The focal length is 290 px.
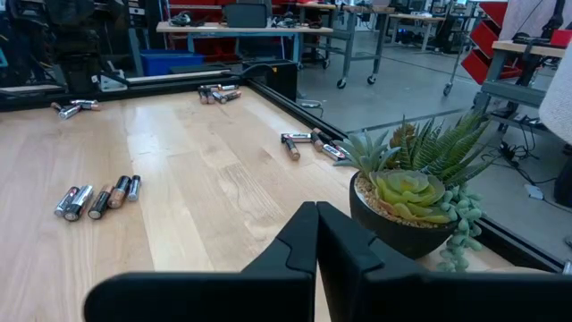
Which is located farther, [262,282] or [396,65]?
[396,65]

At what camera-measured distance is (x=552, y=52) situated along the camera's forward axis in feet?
5.981

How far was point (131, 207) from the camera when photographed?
0.323m

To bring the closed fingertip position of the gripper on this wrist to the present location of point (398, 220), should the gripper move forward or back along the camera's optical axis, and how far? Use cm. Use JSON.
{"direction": "forward", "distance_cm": 12.4}

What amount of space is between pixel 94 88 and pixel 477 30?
385.4cm

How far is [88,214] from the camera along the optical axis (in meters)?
0.308

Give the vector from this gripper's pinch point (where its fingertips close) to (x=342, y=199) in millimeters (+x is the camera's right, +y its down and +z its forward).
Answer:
(57, 27, 244)

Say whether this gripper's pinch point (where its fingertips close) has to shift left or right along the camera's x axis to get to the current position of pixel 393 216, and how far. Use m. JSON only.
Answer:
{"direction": "right", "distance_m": 0.076}

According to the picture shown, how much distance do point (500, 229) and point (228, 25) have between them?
3081mm

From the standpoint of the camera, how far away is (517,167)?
6.952 feet

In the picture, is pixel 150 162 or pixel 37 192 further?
pixel 150 162

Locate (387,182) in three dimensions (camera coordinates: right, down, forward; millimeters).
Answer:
(85, 17, 245)

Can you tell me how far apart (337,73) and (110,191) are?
4.404 meters

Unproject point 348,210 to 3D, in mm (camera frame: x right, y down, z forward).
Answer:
(70, 56, 337)

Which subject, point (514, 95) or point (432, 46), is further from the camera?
point (432, 46)

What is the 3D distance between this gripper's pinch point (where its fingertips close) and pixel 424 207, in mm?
159

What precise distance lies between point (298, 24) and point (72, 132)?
3.219 m

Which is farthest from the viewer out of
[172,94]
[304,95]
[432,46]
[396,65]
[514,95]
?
[432,46]

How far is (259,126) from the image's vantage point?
1.756 feet

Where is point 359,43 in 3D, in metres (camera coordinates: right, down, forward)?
(1.121, -1.851, 4.484)

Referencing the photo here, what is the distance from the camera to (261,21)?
2926 mm

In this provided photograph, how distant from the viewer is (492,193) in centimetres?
182.6

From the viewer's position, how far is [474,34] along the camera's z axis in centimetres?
326.5

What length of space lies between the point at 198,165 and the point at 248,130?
138 millimetres

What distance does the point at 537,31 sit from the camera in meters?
2.156

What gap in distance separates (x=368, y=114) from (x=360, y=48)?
1833mm

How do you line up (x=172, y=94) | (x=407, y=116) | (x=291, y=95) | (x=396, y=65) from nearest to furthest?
(x=172, y=94) < (x=291, y=95) < (x=407, y=116) < (x=396, y=65)
